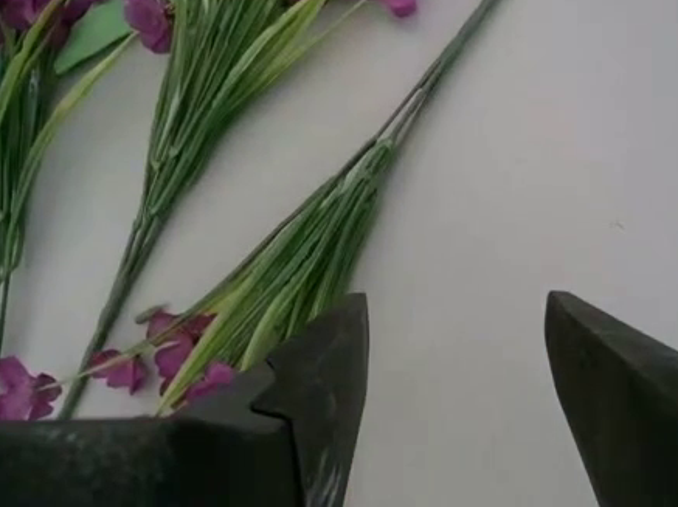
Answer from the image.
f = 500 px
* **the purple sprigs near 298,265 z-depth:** 0.21 m.
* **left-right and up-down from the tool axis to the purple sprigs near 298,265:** 0.06 m to the left, 0.03 m down.
